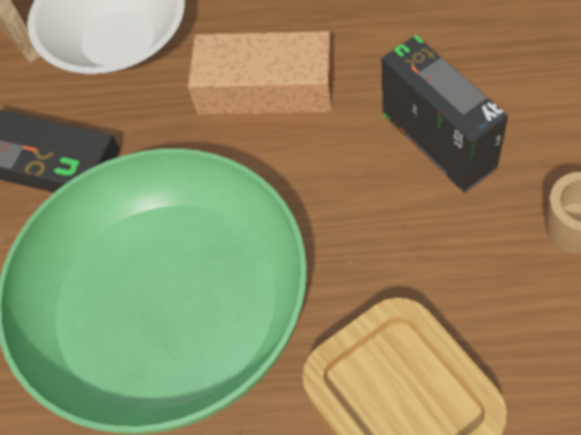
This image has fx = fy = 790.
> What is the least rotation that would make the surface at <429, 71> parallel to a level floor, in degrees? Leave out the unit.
0
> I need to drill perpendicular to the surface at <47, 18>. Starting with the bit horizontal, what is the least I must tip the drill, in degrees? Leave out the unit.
41
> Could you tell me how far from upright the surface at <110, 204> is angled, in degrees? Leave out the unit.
42
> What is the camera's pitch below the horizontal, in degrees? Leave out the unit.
59
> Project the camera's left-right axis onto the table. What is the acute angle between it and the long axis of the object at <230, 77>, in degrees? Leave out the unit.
3
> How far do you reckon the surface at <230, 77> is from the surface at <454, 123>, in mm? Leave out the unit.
123
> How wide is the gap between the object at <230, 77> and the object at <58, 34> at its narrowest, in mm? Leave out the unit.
10
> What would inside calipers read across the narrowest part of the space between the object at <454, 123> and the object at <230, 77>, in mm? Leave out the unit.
27
